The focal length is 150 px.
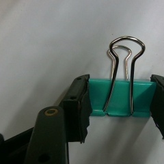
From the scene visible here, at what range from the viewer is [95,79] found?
0.09 m

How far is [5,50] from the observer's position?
127 millimetres

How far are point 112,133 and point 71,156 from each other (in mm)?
32

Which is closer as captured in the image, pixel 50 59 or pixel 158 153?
pixel 158 153

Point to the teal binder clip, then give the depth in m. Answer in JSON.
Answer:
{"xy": [119, 98], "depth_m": 0.084}

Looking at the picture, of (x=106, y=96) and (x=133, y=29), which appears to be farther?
(x=133, y=29)

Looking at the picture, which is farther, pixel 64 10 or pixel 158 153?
pixel 64 10

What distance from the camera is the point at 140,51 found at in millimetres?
111

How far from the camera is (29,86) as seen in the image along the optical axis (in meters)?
0.12

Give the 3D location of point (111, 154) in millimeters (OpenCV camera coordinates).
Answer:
(21, 51, 102)

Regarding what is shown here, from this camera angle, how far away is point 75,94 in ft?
0.24

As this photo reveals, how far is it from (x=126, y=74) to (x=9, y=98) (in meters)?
0.09

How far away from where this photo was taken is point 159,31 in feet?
0.37

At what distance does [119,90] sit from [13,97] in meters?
0.08

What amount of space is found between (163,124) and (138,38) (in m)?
0.07

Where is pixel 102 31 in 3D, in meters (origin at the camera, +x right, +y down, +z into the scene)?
(0.017, -0.041, 0.119)

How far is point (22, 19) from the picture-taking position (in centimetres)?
13.1
